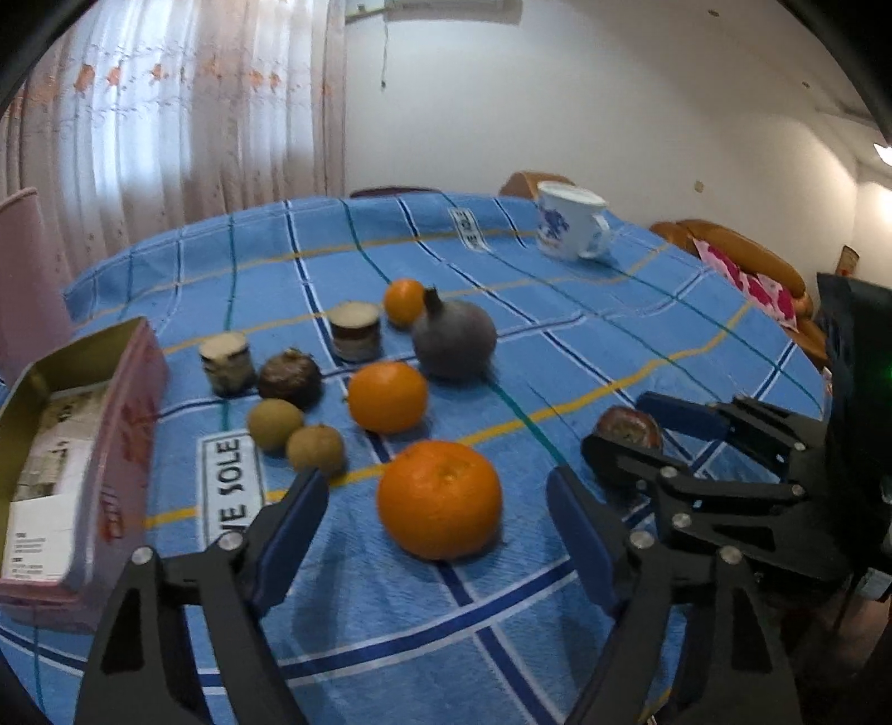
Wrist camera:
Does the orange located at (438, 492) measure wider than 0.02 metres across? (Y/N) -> Y
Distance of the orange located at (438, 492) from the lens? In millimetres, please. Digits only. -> 109
